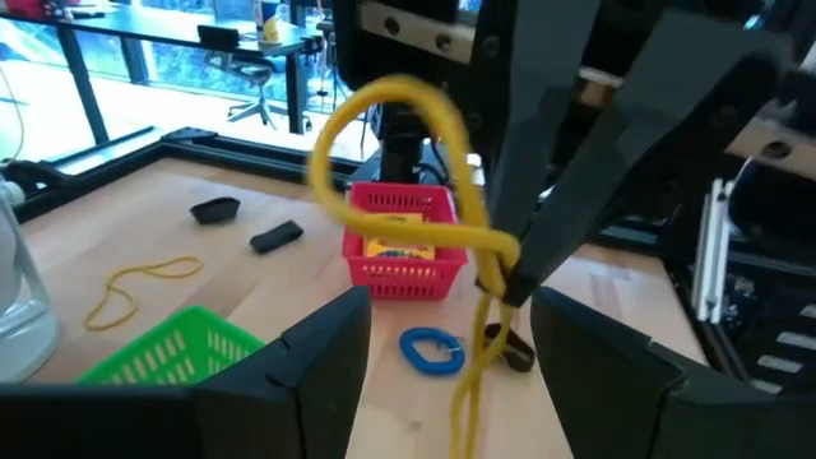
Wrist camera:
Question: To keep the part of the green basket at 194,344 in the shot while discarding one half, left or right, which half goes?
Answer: right

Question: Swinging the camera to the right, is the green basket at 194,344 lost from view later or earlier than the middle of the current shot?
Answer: earlier

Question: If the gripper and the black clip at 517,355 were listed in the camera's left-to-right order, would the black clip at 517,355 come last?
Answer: yes

